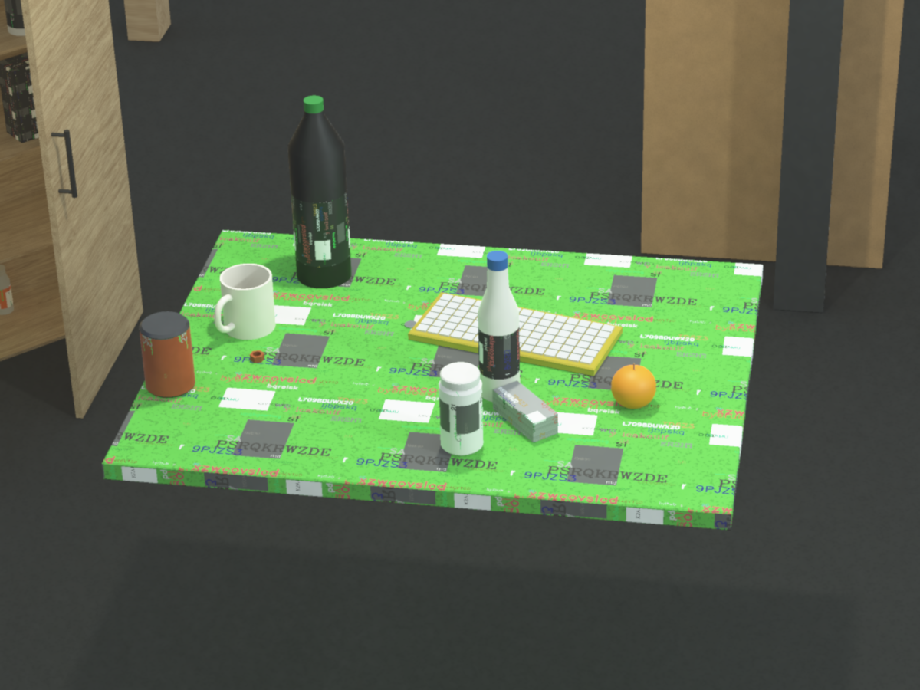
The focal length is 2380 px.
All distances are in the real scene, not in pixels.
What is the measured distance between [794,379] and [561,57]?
1.589 metres

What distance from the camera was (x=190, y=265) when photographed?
526.2 cm

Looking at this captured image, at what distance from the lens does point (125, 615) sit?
4.222 m

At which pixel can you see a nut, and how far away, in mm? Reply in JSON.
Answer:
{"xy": [257, 356], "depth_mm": 3593}

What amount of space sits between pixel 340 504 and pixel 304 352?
36.09 inches

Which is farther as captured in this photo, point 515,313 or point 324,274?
point 324,274

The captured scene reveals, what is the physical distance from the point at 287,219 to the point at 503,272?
82.43 inches

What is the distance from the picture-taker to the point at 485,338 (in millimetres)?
3439

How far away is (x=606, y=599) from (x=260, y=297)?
3.208ft

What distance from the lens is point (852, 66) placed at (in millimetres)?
4933

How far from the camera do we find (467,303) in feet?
12.125

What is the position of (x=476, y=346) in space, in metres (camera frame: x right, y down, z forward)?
(0.025, 0.003, 3.598)

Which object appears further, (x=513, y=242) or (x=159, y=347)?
(x=513, y=242)

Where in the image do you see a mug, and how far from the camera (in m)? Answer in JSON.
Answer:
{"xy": [246, 302], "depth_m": 3.619}

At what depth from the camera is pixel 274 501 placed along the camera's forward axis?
177.29 inches

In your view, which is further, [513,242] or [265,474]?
[513,242]

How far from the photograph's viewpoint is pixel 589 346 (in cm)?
358.1

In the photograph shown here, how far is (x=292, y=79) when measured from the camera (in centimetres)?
604.8

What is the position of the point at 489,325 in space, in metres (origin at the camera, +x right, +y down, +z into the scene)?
(0.042, -0.028, 3.423)
